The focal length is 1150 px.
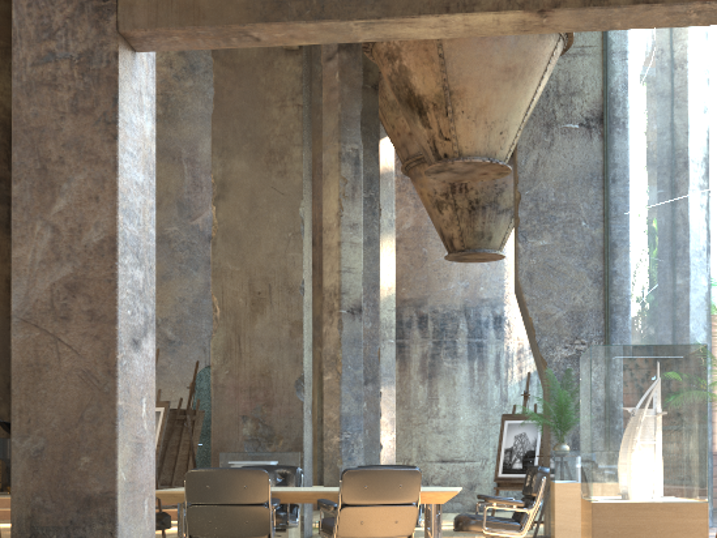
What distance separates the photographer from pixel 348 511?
26.5 feet

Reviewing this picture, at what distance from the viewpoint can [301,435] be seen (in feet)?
43.0

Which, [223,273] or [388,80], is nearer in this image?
[388,80]

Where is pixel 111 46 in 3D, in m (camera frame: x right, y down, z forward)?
(-1.37, -1.22, 6.59)

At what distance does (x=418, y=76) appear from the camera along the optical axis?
10.8 metres

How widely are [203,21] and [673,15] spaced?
8.32 feet

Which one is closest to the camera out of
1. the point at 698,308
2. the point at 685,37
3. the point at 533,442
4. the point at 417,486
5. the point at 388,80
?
the point at 417,486

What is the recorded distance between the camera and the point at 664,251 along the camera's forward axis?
4512cm

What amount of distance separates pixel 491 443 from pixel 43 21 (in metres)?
14.0

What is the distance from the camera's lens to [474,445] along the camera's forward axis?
19.3 meters

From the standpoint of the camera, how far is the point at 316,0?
649 cm

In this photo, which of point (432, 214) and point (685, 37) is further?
point (685, 37)

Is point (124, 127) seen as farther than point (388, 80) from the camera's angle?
No

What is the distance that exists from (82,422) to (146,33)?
7.18 feet

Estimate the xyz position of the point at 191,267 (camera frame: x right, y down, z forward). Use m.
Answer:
(-2.98, -0.02, 20.68)

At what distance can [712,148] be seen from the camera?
50.9 feet

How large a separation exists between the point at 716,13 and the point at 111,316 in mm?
3638

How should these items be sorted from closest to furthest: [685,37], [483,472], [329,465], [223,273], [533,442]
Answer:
[329,465] < [223,273] < [533,442] < [483,472] < [685,37]

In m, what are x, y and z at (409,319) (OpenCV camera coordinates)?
(0.87, 0.87, 19.70)

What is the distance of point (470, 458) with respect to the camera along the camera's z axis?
758 inches

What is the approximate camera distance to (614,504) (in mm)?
5869

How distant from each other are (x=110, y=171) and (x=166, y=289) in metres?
14.2

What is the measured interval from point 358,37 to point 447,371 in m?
13.2
